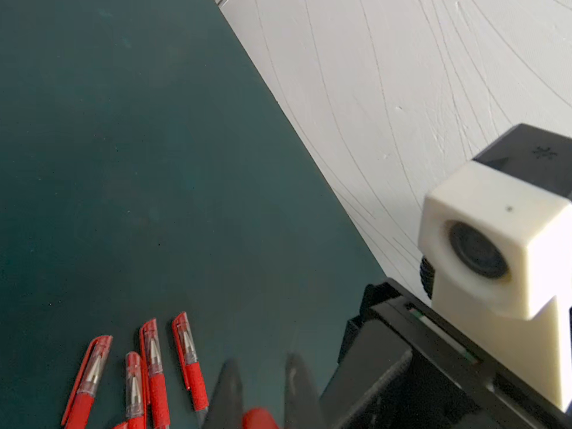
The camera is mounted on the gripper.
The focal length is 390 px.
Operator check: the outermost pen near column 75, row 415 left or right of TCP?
left
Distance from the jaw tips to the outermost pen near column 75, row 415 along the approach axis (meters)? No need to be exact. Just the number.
0.07
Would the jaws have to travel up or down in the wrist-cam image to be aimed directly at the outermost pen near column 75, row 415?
down
